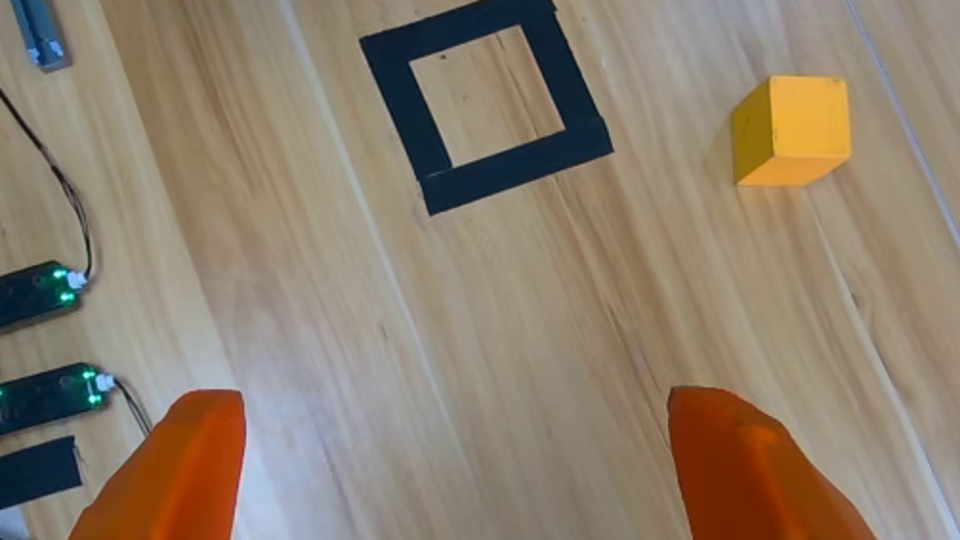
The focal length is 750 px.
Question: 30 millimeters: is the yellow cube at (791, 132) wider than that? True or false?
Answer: true

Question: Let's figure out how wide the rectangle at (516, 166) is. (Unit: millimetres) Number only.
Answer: 102

